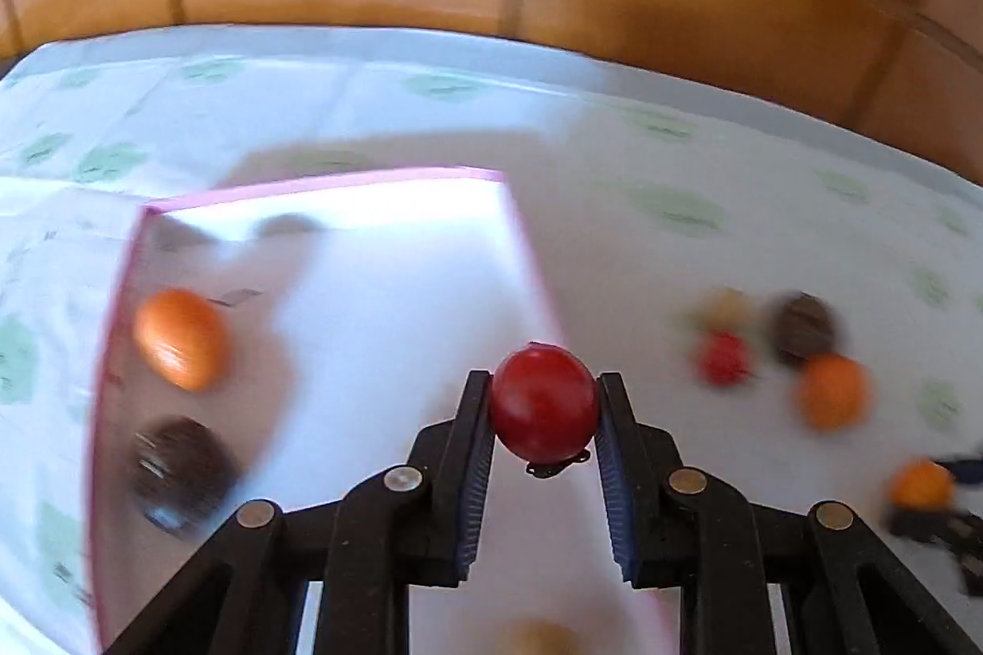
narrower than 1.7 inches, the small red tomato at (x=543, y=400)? yes
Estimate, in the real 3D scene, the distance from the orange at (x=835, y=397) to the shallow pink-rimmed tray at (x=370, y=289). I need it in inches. 8.9
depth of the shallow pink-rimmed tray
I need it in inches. 8.5
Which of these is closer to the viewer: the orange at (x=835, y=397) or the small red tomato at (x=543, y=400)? small red tomato
